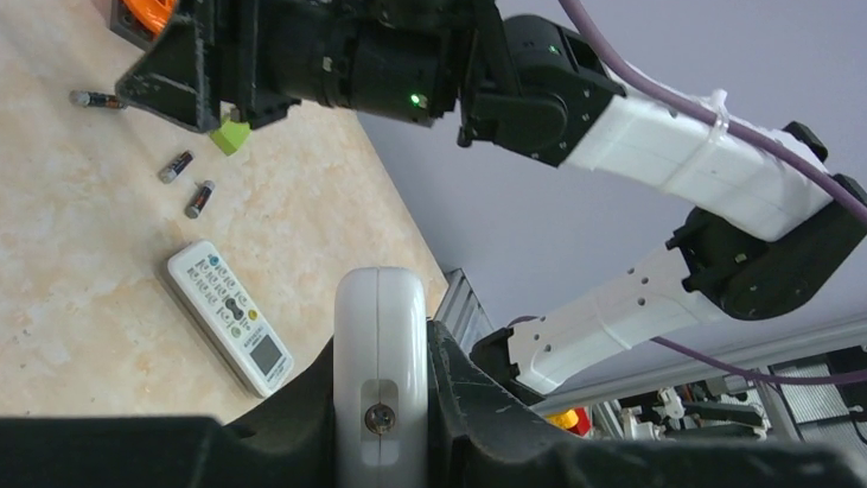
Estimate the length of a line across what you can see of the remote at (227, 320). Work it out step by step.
Real span ~ 4.5 cm
Edge pixels: (208, 334), (253, 303)
Apparent span = sqrt((253 - 208)**2 + (334 - 303)**2) = 55 px
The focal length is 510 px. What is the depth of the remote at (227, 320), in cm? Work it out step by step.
Depth = focal length * real span / apparent span = 510 * 4.5 / 55 = 41.7 cm
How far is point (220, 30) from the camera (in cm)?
28.4
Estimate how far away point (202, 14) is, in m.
0.275
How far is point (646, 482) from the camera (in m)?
0.034
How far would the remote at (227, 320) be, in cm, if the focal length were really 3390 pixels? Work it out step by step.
Depth = focal length * real span / apparent span = 3390 * 4.5 / 55 = 277.4 cm
